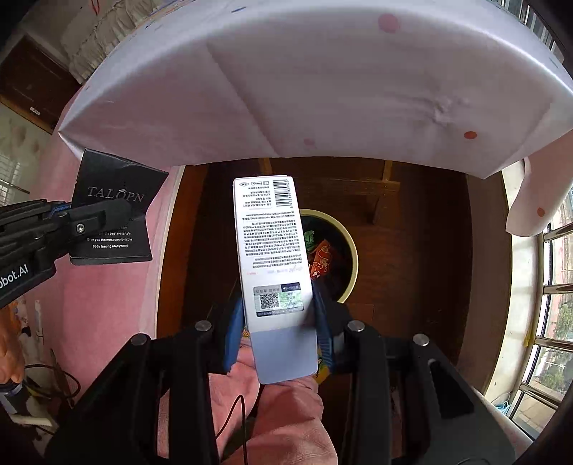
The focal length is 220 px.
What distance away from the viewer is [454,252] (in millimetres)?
566

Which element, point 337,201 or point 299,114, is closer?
point 299,114

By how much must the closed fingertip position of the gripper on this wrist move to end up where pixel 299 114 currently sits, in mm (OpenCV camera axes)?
(14, -123, 29)

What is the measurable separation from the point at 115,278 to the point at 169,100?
0.410 meters

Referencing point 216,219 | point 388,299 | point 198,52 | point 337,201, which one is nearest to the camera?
point 198,52

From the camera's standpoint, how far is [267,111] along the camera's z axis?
0.523 feet

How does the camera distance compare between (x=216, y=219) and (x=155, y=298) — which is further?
(x=216, y=219)

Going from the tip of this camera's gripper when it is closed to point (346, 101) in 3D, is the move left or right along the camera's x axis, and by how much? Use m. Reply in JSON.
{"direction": "right", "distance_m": 0.045}

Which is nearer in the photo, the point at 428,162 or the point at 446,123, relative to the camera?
the point at 446,123

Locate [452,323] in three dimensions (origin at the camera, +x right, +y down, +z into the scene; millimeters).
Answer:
(571, 328, 511)

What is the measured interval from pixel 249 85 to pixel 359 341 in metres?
0.162

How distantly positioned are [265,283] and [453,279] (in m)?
0.751

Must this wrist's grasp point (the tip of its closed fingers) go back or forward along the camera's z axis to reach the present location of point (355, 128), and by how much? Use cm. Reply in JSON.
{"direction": "forward", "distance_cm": 3.1}

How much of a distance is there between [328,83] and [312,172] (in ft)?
2.157

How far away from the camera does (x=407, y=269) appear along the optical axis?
60.9 cm

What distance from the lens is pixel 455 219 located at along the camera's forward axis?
58.9cm

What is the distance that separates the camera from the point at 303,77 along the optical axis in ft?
0.389

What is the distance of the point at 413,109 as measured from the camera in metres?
0.120

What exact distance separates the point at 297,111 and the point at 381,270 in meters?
0.613

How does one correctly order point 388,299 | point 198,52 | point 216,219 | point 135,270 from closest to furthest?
point 198,52, point 135,270, point 388,299, point 216,219

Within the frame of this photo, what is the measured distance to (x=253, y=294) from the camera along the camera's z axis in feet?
0.317

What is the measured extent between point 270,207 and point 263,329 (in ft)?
0.196

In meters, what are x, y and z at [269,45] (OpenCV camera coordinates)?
(-0.006, -0.104, 0.097)

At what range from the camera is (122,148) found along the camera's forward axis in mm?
240

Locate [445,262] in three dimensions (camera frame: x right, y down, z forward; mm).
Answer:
(546, 122, 572)

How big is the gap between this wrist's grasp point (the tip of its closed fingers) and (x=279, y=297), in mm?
31

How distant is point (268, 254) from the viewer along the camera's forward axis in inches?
4.07
